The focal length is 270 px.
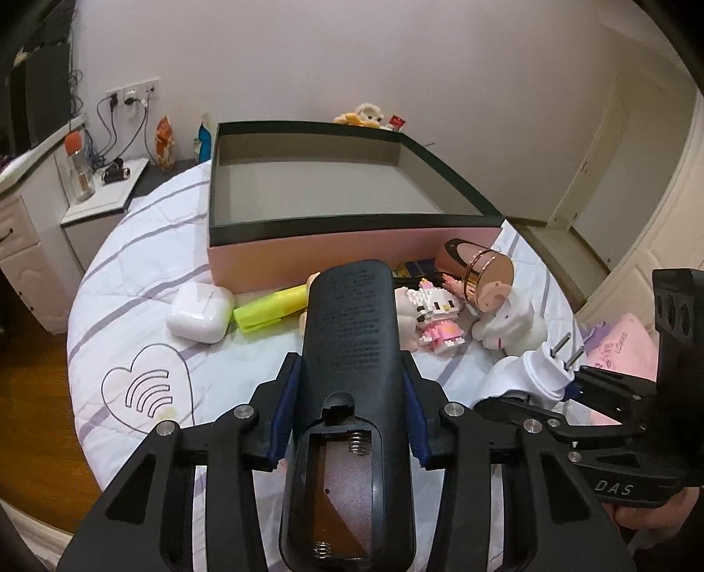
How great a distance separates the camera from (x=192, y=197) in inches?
9.84

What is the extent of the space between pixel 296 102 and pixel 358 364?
3.908 ft

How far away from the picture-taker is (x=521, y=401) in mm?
117

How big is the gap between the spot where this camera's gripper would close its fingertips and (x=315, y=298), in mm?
35

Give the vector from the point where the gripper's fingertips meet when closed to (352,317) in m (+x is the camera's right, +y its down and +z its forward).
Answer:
(0.004, -0.022, -0.007)

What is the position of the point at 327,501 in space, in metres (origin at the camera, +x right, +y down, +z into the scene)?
(-0.006, 0.074, 0.073)

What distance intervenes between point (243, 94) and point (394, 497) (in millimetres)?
1220

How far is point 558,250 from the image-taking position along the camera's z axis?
7.243ft

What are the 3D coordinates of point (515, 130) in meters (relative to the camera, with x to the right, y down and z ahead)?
(1.167, -1.090, 1.350)

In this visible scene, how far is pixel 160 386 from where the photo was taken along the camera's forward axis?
12.6 cm

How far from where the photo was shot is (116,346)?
0.429 feet

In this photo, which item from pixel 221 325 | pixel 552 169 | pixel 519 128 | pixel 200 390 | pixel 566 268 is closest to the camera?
pixel 200 390

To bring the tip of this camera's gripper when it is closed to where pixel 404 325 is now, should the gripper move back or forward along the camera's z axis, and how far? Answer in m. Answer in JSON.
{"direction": "forward", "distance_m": 0.038}

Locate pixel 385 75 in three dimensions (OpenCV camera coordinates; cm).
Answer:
(18.3, -97.3, 93.8)

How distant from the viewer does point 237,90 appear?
80.5cm

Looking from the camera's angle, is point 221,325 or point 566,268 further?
point 566,268

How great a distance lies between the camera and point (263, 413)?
0.079m

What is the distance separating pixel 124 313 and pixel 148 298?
2.3cm

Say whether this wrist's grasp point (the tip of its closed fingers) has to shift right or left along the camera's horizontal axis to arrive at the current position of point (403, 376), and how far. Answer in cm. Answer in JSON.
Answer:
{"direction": "right", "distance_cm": 2.3}

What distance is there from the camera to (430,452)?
0.214 feet

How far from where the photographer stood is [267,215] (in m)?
0.249

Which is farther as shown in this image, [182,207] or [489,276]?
[182,207]

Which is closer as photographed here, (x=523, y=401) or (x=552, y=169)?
(x=523, y=401)

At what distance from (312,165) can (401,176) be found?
13.7cm

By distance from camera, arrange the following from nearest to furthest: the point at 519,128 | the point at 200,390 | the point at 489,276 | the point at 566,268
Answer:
the point at 200,390 < the point at 489,276 < the point at 519,128 < the point at 566,268

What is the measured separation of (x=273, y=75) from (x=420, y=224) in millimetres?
1064
